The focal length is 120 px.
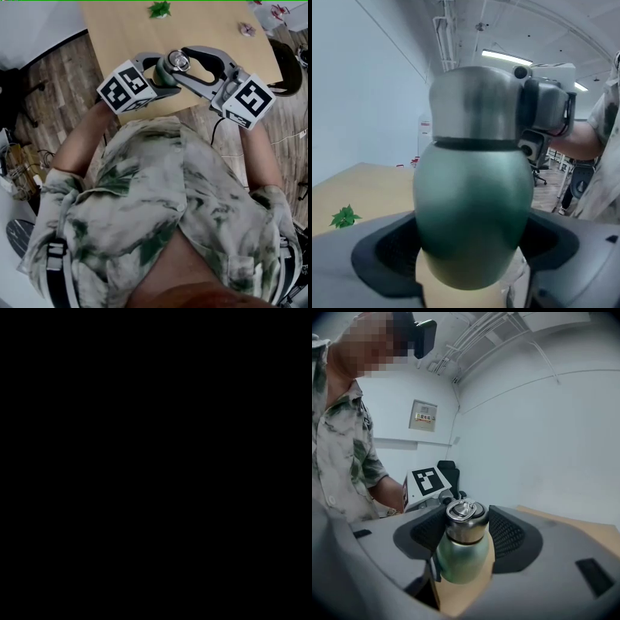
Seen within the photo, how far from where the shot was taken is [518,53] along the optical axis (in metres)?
3.219

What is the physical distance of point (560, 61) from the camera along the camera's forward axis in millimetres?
2821

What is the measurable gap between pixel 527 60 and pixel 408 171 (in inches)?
142.76

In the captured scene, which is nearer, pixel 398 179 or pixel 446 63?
pixel 398 179

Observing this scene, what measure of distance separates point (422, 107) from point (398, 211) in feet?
9.616

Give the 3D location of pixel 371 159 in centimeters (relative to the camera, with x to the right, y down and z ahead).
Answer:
(-112.0, 7.8, 116.2)

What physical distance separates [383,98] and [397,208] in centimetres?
150.0

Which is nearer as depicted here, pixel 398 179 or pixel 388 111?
pixel 398 179

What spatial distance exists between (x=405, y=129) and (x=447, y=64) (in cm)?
259.0

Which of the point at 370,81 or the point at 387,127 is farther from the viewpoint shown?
the point at 387,127

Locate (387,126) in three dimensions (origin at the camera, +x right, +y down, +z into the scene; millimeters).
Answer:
(-1133, -399, 1491)

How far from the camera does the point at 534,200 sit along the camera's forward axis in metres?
2.077

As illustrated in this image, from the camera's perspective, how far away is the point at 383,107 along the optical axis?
1319 millimetres

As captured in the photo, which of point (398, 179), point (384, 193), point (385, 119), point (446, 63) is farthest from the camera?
point (446, 63)

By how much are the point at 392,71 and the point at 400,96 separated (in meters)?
0.440

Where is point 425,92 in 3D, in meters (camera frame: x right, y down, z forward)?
(-1.159, -1.768, 3.013)

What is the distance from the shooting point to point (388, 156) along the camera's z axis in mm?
1560

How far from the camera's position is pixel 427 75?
2.908 metres

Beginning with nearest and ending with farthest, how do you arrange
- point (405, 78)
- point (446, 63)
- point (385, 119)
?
point (385, 119) < point (405, 78) < point (446, 63)

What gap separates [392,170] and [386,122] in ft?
3.037

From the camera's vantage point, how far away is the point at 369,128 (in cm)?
110.6

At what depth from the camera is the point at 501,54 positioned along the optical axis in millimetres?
2303

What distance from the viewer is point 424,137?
9.464 ft
